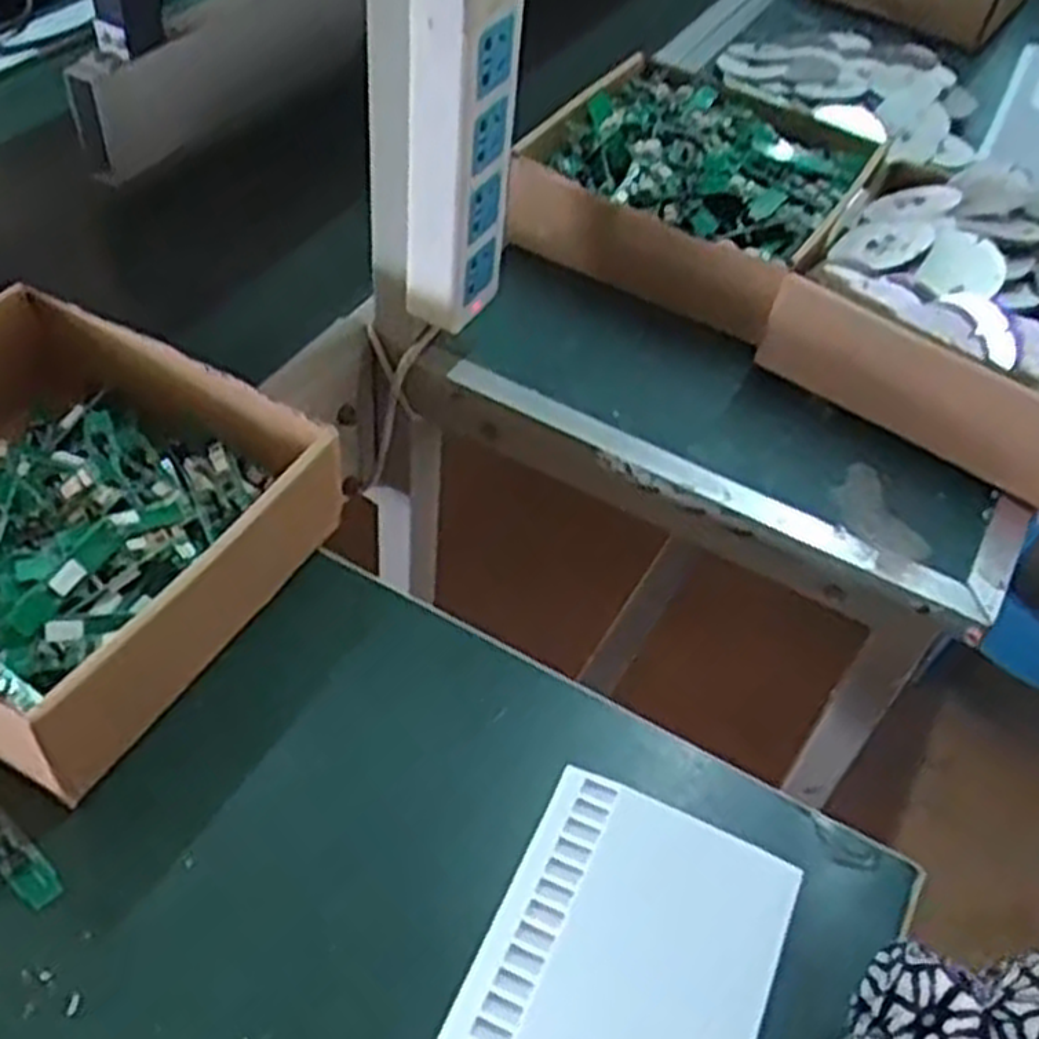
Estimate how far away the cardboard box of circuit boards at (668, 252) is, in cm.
72.2
